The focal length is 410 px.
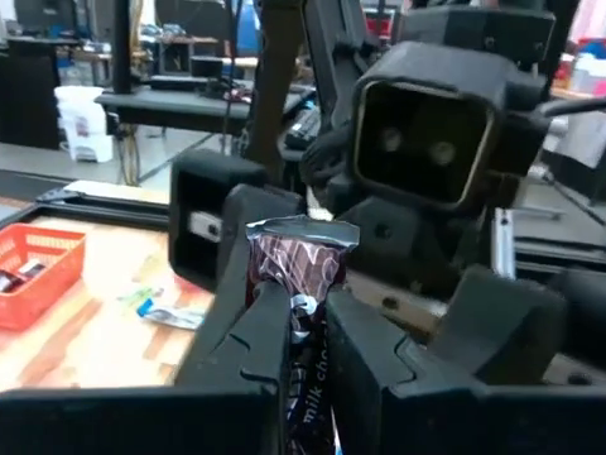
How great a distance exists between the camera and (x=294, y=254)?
0.349 ft

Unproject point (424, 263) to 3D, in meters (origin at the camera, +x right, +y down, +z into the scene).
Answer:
(0.045, 0.013, 0.155)

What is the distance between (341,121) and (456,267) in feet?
0.55

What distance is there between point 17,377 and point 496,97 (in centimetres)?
44.1

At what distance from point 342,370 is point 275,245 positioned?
37mm

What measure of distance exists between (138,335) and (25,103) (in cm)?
410.6

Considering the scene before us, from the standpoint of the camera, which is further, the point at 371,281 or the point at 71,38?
the point at 71,38

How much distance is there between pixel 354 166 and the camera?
0.16 meters

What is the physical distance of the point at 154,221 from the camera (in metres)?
0.66

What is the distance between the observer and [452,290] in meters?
0.15

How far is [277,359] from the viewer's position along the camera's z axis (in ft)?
0.22

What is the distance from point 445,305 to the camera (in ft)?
0.49

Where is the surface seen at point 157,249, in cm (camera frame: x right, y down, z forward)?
(-22.2, 3.4, 60.4)

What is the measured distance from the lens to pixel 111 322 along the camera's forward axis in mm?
445

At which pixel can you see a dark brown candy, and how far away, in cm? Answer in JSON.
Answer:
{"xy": [296, 273], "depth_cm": 10.6}

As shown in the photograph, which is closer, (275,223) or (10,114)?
(275,223)

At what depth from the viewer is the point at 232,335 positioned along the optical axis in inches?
2.88

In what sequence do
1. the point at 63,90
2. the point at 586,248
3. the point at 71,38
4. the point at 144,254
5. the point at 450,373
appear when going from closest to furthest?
the point at 450,373
the point at 144,254
the point at 586,248
the point at 63,90
the point at 71,38
